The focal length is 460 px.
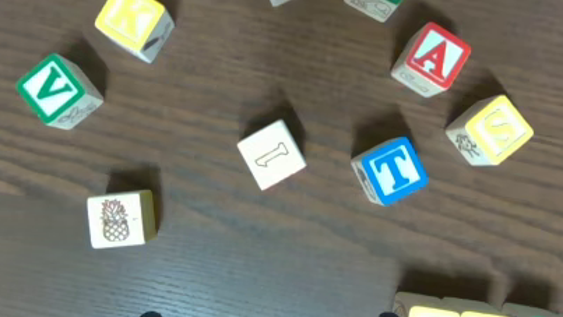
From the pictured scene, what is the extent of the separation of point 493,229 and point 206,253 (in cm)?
18.4

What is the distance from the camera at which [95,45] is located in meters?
0.284

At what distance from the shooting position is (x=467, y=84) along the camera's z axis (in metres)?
0.294

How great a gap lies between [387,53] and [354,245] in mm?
123

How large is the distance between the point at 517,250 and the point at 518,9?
0.154 metres

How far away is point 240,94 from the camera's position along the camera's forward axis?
11.31 inches

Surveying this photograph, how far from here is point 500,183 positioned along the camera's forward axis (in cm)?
29.4

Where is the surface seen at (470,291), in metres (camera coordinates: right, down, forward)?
(0.121, 0.085, 0.291)

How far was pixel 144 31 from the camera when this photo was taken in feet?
0.836

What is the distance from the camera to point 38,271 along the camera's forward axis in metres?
0.278

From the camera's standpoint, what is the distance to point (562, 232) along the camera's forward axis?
0.968 feet

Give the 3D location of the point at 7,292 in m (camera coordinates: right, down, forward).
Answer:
(-0.175, 0.085, 0.277)

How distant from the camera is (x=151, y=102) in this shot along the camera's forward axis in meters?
0.285

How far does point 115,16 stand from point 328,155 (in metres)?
0.150

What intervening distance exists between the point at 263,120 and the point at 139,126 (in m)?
0.078

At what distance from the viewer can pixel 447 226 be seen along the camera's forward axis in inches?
11.47

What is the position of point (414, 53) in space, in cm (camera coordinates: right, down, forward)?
(7.5, -5.9, 26.3)

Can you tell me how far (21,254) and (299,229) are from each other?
0.177 m
